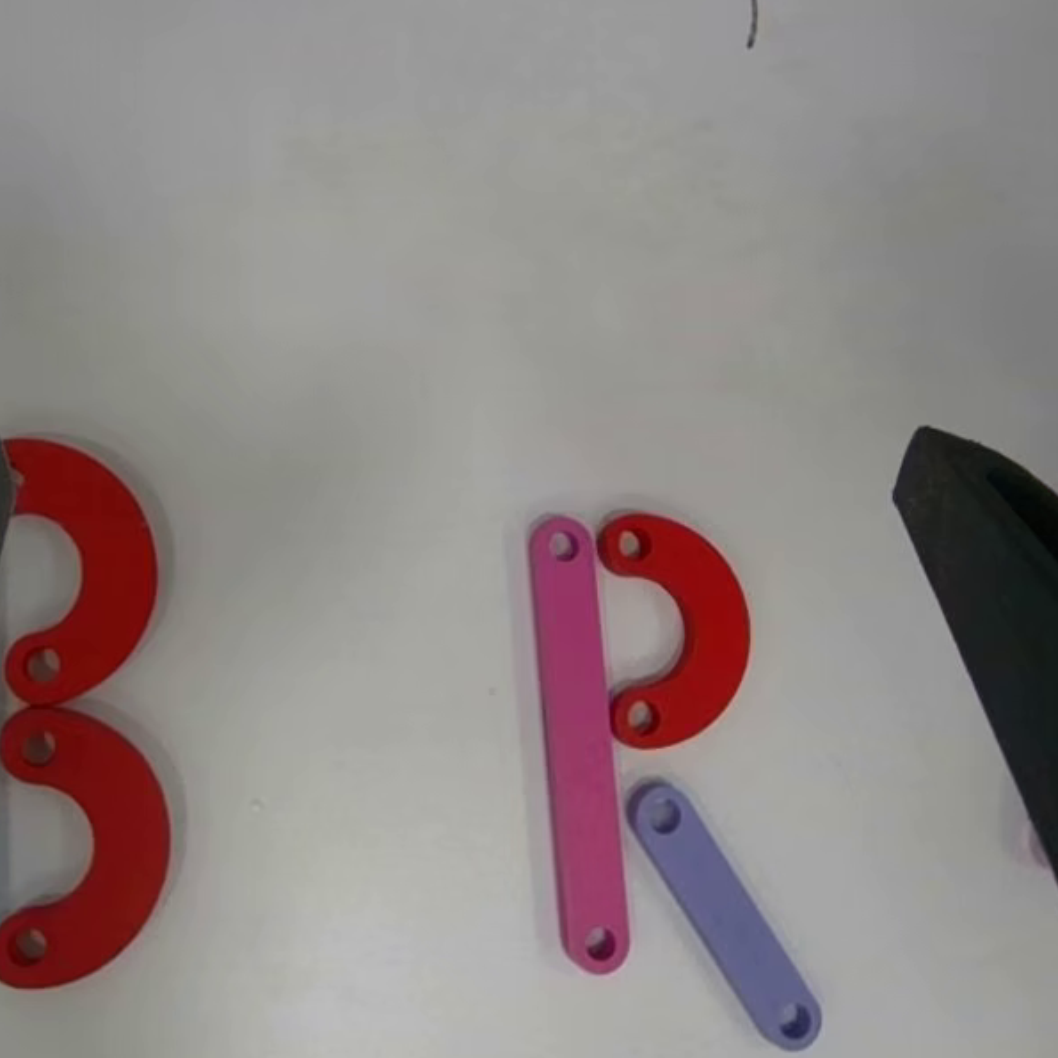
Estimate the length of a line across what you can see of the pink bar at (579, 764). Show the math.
Real size ≈ 13.2 cm
Edge pixels: (558, 516), (598, 973)
Size in pixels = √((598 − 558)² + (973 − 516)²) = 459 px
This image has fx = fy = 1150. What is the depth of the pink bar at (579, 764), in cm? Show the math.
Depth = focal length × real size / size in pixels = 1150 × 13.2 / 459 = 33.1 cm
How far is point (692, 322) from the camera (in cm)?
36.1
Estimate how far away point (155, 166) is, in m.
0.339
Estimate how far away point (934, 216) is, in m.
0.382
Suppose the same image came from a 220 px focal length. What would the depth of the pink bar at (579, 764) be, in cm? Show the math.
Depth = focal length × real size / size in pixels = 220 × 13.2 / 459 = 6.3 cm
